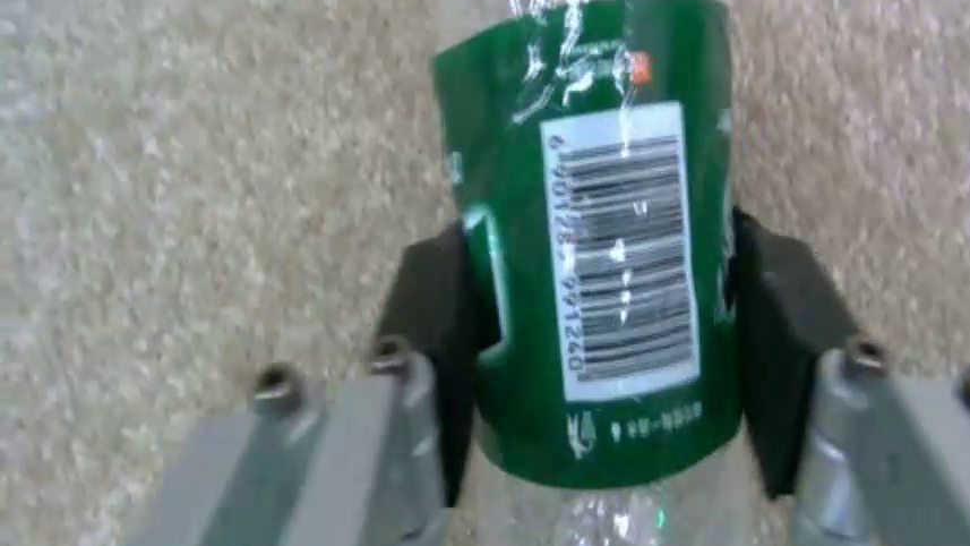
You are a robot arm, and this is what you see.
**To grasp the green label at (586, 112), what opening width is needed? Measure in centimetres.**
About 4.8 centimetres, judging by the image.

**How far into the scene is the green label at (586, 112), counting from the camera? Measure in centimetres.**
Estimated at 9.0 centimetres.

